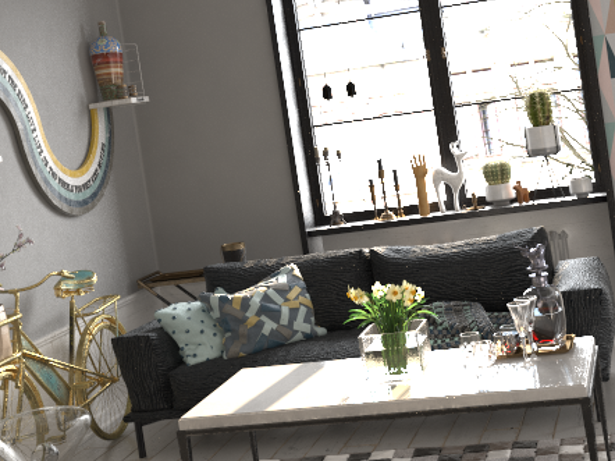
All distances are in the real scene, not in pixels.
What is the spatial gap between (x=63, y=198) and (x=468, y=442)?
2482mm

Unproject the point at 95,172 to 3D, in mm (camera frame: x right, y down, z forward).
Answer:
(-1166, -325, 6823)

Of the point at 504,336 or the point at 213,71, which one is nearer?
the point at 504,336

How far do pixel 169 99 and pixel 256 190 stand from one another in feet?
2.51

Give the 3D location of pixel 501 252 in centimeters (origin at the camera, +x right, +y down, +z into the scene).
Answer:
(93, 11, 591)

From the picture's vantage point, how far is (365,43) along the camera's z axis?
1510 inches

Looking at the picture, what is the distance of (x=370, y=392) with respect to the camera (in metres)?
4.39

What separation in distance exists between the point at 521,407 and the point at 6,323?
2.33 meters

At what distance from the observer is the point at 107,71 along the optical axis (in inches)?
272

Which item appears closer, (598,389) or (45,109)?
(598,389)

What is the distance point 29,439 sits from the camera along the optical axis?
16.4 ft

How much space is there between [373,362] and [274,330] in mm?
1478

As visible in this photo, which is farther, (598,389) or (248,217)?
(248,217)

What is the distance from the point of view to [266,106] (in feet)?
23.8

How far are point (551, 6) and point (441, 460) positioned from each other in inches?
1308

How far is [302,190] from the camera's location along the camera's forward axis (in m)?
7.30

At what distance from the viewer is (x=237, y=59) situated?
7273 millimetres

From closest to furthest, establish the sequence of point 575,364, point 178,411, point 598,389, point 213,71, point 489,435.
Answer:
point 575,364 < point 598,389 < point 489,435 < point 178,411 < point 213,71

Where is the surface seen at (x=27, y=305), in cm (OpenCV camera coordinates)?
(-135, 36, 606)

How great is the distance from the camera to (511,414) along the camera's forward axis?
569 centimetres

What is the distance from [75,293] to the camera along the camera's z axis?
19.8 feet

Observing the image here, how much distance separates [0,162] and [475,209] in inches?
111

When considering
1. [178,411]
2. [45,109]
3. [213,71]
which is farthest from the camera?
[213,71]
